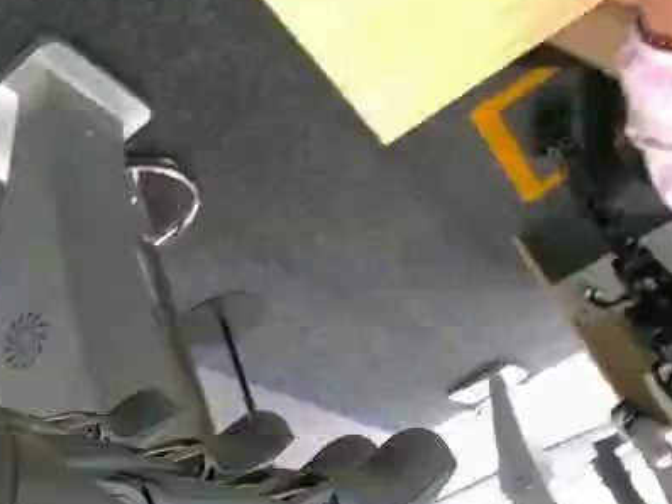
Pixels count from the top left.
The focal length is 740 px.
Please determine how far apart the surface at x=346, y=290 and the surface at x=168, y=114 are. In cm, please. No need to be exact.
Estimated: 110 cm.
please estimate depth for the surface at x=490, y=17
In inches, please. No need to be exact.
About 21 in.
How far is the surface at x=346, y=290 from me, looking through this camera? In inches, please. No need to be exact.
Roughly 97 in from the viewpoint.
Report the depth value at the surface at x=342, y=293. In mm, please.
The camera is 2485 mm from the surface at x=342, y=293.
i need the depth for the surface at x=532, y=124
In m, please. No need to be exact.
2.06 m or so.
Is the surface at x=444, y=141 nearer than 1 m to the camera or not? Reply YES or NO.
NO
